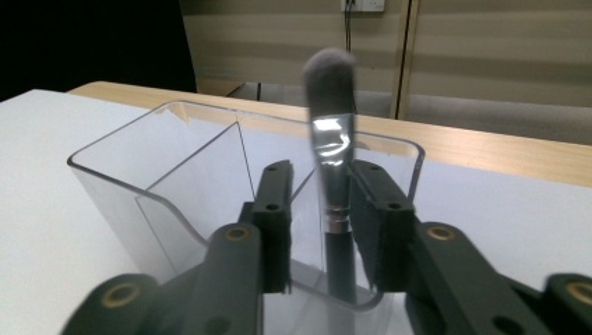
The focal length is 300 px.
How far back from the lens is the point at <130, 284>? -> 58 mm
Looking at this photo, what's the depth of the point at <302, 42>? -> 1377 mm
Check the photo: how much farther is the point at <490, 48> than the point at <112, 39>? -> 162 mm
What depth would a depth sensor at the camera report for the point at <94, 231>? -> 228 mm
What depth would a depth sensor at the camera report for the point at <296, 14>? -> 1317 mm
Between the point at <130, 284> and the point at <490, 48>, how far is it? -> 1414 mm
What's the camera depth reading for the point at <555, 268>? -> 171 mm
